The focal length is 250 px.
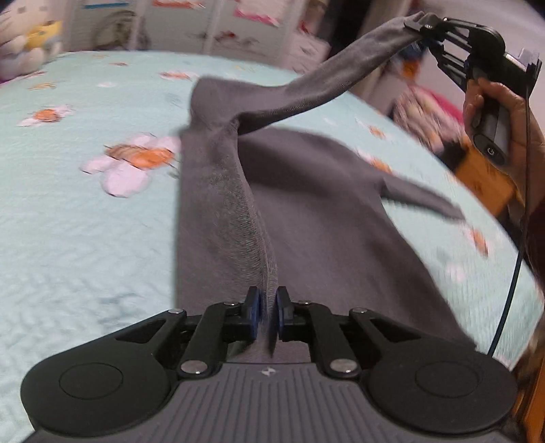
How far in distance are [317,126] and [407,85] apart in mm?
2435

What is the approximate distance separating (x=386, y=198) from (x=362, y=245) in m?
0.188

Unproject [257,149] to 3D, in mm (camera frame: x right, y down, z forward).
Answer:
(-18, -125, 368)

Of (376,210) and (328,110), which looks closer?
(376,210)

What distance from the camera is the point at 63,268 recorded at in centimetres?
16.4

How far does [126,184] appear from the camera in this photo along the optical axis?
0.260 m

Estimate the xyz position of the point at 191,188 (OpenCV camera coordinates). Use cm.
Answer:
(-8.7, -4.9, 27.2)

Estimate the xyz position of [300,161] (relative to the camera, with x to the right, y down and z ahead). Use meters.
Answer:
(0.048, -0.108, 0.375)

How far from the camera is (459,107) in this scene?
5.260 ft

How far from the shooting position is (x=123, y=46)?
1483 millimetres

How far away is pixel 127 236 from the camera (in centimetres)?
21.2

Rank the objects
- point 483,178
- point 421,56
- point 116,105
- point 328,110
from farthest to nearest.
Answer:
point 421,56
point 483,178
point 328,110
point 116,105

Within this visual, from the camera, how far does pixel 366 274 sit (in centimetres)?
23.7

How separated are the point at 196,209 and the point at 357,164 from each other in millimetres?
319

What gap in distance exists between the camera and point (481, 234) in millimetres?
506

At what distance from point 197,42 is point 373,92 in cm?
207.8

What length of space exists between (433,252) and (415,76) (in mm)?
2715

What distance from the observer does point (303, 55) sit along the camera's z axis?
6.538 feet

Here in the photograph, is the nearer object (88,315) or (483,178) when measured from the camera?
(88,315)

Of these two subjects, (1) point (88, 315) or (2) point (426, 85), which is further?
(2) point (426, 85)

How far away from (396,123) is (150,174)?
1846 millimetres

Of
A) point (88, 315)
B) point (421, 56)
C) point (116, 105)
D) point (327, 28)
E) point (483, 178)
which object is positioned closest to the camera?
point (88, 315)

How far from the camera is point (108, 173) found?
26.4 cm
